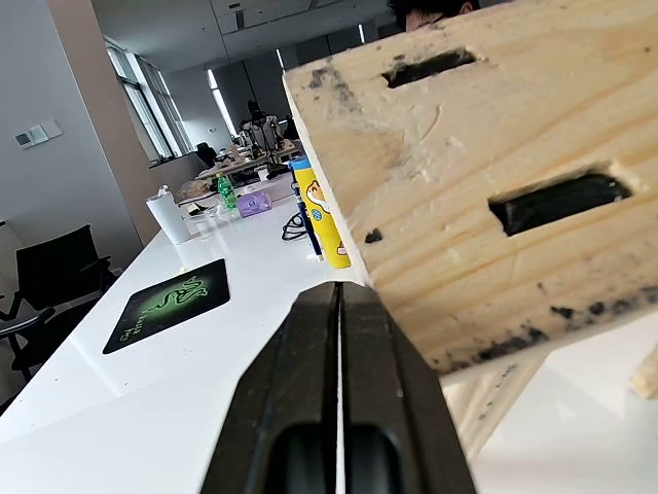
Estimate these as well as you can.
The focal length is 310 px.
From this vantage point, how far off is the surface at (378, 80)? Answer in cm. approx. 12.4 centimeters
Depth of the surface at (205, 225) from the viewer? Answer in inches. approx. 50.0 inches
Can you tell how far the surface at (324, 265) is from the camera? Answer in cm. approx. 64.1 centimeters
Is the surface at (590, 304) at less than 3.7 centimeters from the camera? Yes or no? no
